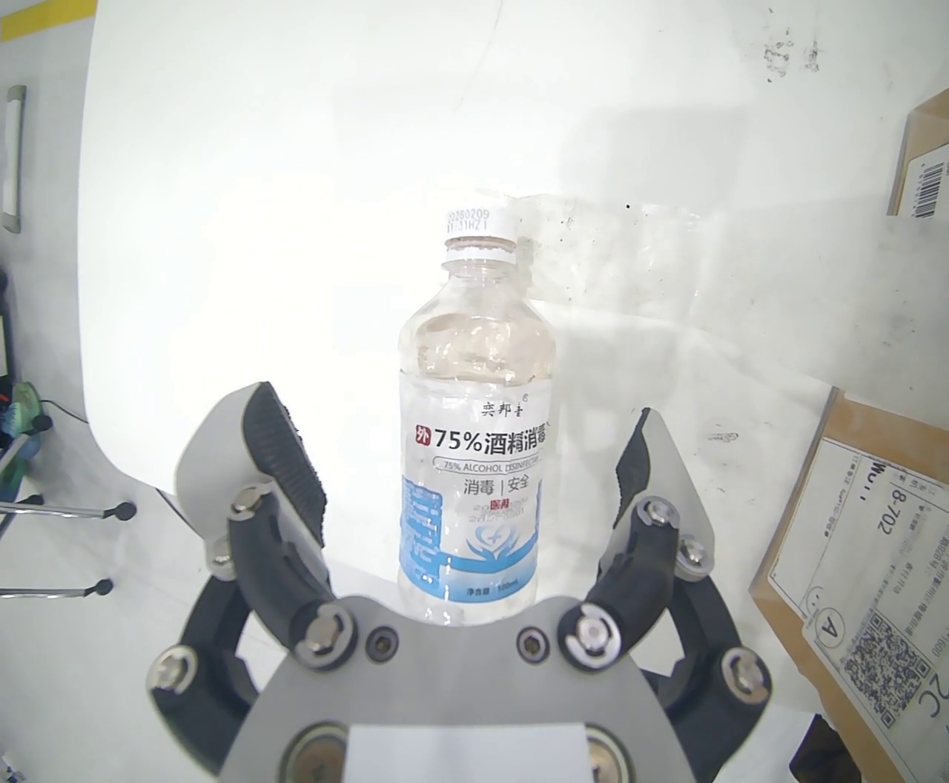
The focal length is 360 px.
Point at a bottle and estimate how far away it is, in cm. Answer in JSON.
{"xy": [476, 351], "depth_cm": 12.4}
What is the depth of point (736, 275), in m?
0.148
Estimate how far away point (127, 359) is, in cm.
24.2
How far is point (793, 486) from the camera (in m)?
0.160
